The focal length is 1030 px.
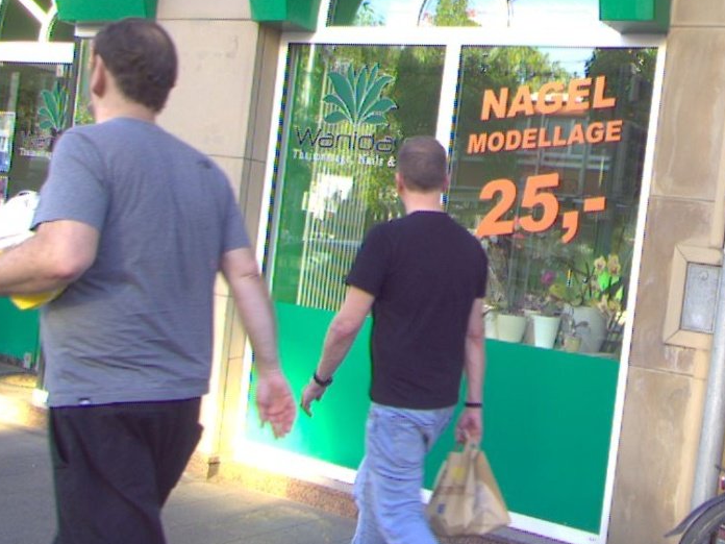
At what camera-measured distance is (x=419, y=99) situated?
474 inches

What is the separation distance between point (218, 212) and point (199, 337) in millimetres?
311

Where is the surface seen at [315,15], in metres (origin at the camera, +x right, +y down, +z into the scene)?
(-0.23, -1.32, 5.69)

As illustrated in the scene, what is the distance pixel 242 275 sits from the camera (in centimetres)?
288

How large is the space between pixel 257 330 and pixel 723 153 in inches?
88.3

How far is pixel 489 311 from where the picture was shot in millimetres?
3635

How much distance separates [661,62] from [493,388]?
1737 mm

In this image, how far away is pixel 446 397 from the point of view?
3.44 meters

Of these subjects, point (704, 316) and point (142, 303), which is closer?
point (142, 303)

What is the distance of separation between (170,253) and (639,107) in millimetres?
8624

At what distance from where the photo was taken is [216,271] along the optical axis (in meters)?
2.77

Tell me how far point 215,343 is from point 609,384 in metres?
2.30

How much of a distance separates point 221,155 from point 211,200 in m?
0.15

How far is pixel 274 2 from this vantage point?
5.58 metres

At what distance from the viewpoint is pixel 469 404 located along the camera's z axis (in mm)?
3582

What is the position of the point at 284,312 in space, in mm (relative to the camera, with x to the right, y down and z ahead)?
(-197, 104, 2911)

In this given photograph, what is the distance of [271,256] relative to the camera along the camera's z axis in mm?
2905

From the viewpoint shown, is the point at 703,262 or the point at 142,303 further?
the point at 703,262

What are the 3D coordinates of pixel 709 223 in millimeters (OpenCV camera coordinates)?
(1466, -202, 4187)

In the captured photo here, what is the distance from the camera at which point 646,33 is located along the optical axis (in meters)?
4.46
